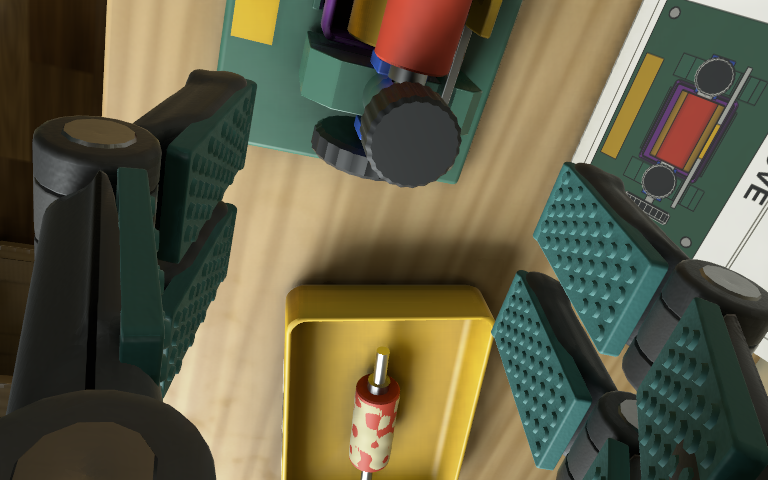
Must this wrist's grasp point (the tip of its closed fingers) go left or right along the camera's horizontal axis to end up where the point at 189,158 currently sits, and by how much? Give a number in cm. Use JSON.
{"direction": "left", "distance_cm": 2.9}

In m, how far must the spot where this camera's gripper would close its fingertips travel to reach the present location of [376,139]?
0.070

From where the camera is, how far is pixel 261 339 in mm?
360

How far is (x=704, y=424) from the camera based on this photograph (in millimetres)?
65

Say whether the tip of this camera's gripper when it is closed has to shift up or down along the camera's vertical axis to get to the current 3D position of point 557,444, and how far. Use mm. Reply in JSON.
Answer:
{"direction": "down", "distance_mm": 38}

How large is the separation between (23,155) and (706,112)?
1.140m

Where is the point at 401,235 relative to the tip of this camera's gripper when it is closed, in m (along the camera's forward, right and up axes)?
(0.209, 0.009, 0.004)

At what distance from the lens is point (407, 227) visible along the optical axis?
336 mm

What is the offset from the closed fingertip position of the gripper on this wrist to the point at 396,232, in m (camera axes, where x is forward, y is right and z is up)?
(0.207, 0.006, 0.006)

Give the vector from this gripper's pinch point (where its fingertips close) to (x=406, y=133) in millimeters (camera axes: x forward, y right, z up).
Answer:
(61, 6, 36)

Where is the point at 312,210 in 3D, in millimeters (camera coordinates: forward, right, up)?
(321, -39, 16)

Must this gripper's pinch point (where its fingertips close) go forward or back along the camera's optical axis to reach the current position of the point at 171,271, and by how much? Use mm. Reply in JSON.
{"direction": "back", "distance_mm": 21}

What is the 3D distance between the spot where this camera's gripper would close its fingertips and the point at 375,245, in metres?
0.209

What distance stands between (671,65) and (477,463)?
0.316m

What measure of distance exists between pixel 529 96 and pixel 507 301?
0.612 ft

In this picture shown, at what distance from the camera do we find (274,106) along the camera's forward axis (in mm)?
277

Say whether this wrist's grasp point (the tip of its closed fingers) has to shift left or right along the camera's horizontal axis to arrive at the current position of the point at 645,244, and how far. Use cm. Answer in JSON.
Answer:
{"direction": "right", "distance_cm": 4.4}

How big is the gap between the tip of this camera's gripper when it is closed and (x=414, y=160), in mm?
73

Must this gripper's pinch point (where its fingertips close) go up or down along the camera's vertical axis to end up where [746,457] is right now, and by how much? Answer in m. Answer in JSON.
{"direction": "down", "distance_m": 0.020}

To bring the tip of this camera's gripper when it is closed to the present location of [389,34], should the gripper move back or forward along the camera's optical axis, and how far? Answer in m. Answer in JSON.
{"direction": "forward", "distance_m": 0.070}
